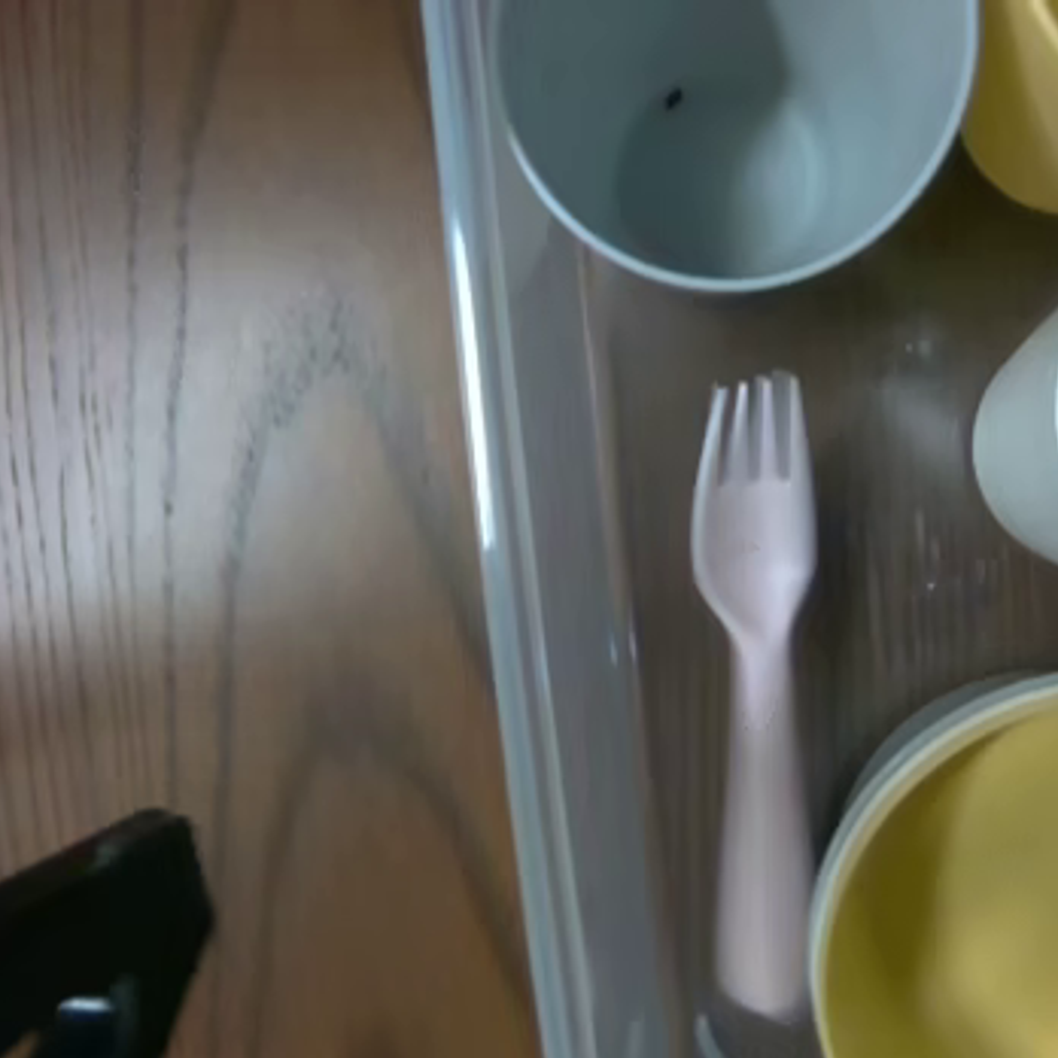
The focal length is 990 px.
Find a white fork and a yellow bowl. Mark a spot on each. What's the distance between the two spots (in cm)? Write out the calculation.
White fork: at (755, 472), depth ~ 23.3 cm
Yellow bowl: at (1053, 761), depth ~ 22.4 cm
Gap across the image ~ 9.4 cm
Depth gap = 23.3 - 22.4 = 0.9 cm
Distance = sqrt(gap across the image**2 + depth gap**2) = sqrt(9.4**2 + 0.9**2) = 9.4 cm
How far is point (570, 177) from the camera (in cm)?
17.7
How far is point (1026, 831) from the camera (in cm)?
22.8
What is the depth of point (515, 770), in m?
0.256
